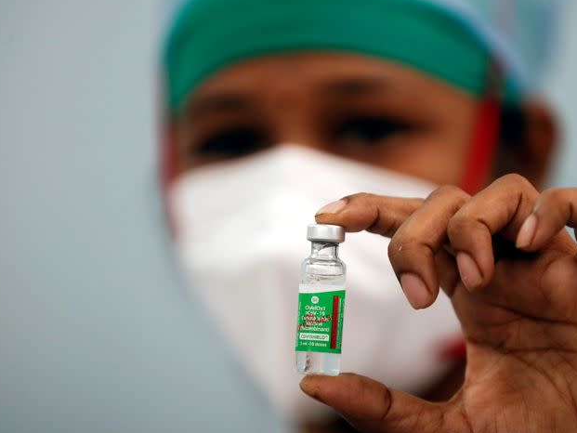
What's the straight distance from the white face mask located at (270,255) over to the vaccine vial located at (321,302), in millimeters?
Approximately 102 millimeters
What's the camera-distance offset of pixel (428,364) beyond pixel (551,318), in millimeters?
Approximately 113 millimeters
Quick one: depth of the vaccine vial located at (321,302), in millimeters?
Approximately 303 millimeters
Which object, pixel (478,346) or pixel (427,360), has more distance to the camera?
Pixel (427,360)
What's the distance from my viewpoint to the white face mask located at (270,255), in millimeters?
Approximately 401 millimeters
